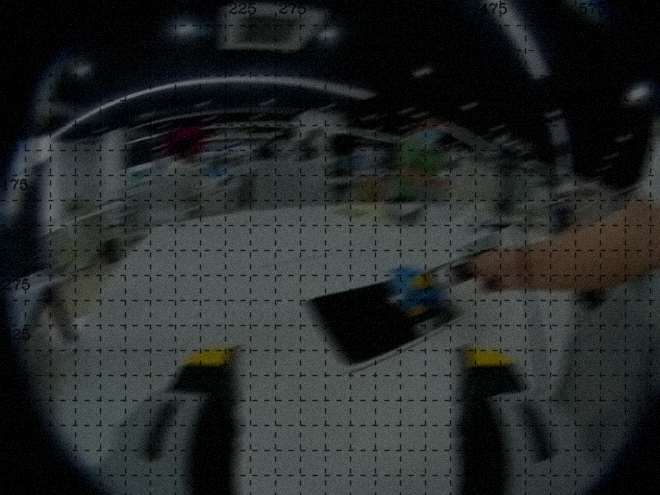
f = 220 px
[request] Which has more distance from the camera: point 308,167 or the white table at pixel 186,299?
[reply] Point 308,167.
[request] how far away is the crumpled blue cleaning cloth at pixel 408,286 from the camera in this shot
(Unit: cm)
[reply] 40.3 centimetres.
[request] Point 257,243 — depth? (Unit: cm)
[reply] 60.9 centimetres.
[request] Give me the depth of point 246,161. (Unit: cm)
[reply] 526.9 centimetres.
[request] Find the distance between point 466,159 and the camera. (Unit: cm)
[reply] 105.1 centimetres.
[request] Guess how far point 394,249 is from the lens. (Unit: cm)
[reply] 63.3 centimetres.
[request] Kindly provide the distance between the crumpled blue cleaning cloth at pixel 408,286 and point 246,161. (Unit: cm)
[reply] 617.5 centimetres.
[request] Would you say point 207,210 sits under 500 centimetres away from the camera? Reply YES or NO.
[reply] YES.
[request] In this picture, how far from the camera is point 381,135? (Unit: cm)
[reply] 584.3 centimetres.
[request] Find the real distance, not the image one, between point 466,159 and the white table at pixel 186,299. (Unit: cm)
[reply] 140.3 centimetres.
